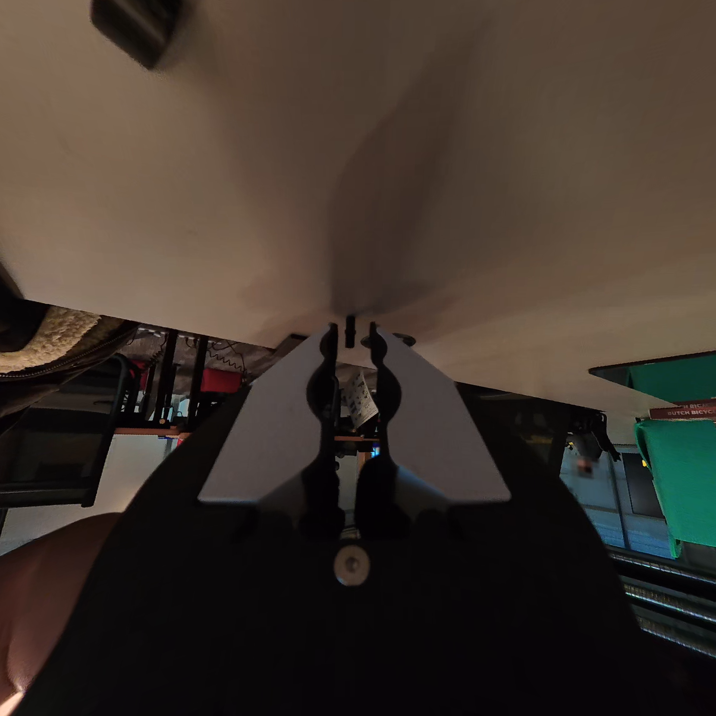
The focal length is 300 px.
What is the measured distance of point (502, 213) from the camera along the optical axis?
83mm

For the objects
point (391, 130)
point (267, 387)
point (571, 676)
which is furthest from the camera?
point (267, 387)

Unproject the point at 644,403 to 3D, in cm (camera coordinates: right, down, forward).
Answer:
(44.7, 7.1, 46.8)

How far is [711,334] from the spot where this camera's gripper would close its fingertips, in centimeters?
20.0

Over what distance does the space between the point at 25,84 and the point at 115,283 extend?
0.084 metres

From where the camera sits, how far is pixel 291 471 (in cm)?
6.9

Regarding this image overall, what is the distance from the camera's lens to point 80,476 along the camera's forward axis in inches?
50.35

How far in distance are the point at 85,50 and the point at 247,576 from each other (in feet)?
0.295

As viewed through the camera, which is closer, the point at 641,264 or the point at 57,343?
the point at 641,264

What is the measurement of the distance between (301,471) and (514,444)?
5.3 cm

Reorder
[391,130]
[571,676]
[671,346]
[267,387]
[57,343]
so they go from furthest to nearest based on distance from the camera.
[57,343]
[671,346]
[267,387]
[391,130]
[571,676]

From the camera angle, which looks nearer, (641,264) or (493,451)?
(493,451)

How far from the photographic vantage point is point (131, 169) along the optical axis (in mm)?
72

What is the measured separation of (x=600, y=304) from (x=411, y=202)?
4.36 inches

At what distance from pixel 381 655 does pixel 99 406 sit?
6.016 feet

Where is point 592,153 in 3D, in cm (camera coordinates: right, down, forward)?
(5.1, -4.4, 6.5)

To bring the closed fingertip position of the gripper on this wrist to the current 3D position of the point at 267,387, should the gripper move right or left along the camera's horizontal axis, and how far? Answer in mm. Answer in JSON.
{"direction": "left", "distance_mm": 28}

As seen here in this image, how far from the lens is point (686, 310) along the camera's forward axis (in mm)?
139

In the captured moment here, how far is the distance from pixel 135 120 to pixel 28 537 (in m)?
4.695

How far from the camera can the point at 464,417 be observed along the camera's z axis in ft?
0.273

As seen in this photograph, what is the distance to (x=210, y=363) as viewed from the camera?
2752 mm

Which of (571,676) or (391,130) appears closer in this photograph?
(571,676)

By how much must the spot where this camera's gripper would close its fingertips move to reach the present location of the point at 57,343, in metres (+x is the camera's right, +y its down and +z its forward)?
(-0.314, 0.000, 0.163)

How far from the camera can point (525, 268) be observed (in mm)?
109

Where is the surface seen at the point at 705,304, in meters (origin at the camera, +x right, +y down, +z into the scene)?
(0.155, -0.024, 0.133)

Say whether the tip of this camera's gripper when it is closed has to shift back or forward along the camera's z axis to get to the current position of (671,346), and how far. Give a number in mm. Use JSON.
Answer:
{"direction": "forward", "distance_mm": 40}

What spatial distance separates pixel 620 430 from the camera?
406.8 cm
